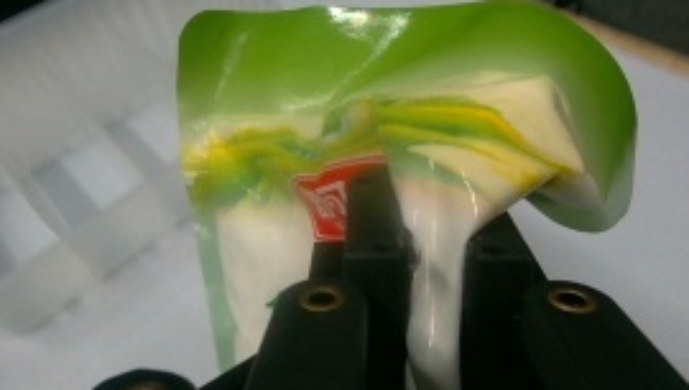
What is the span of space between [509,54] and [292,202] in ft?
0.198

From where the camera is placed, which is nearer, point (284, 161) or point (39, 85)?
point (284, 161)

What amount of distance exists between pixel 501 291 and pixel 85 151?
1.256 ft

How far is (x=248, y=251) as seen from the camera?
147 millimetres

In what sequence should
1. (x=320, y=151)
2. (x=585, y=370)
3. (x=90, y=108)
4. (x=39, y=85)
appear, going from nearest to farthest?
(x=585, y=370), (x=320, y=151), (x=39, y=85), (x=90, y=108)

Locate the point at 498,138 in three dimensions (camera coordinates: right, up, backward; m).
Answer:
(0.028, 0.010, -0.100)

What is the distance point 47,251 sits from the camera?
0.278 meters

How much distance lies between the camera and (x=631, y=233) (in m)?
0.298

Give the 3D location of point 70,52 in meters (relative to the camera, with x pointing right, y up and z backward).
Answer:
(-0.182, 0.095, -0.371)

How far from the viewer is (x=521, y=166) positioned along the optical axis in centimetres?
9.4

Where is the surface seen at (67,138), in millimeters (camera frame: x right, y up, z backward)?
(-197, 40, -398)

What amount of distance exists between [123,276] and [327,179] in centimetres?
24.3

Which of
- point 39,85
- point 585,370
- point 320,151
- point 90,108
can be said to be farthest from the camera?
point 90,108

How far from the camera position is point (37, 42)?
0.356 m

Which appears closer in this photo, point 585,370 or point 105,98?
point 585,370

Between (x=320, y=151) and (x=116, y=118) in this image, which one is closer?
(x=320, y=151)

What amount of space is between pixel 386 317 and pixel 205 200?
0.289ft

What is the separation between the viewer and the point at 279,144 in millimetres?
139

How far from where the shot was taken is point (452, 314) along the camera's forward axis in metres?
0.083

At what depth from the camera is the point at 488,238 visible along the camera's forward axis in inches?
3.36

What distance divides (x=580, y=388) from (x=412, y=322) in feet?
0.097

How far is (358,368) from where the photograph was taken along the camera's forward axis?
0.061m

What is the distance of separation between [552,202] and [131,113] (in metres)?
0.375
